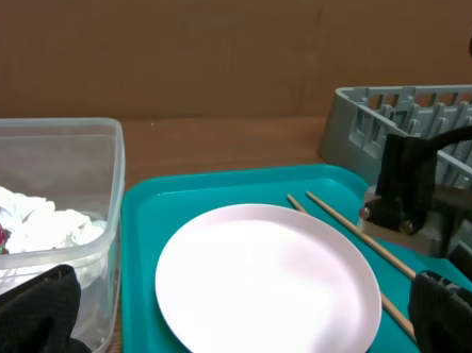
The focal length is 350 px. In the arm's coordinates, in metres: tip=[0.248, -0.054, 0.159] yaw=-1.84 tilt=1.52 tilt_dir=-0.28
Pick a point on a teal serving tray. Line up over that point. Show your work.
Teal serving tray: pixel (171, 199)
Going straight down, the gripper lands: below the picture
Gap right in the picture ~ -0.069 m
Gap up in the picture ~ 0.262 m
Picture right, in the arm's axes = (cos(yaw), sin(yaw)) = (cos(-1.84), sin(-1.84)) = (-0.266, -0.964)
Picture up, in the arm's axes = (-sin(yaw), cos(yaw)) = (0.964, -0.266)
Move = gap right * picture right + gap up * picture up = -0.069 * (-0.266, -0.964) + 0.262 * (0.964, -0.266) = (0.271, -0.003) m
Target = tip + move = (0.248, -0.054) + (0.271, -0.003) = (0.519, -0.057) m
Length of the move = sqrt(0.271**2 + (-0.003)**2) = 0.271 m
Lined up already (within 0.02 m)? 0.271 >= 0.02, so no
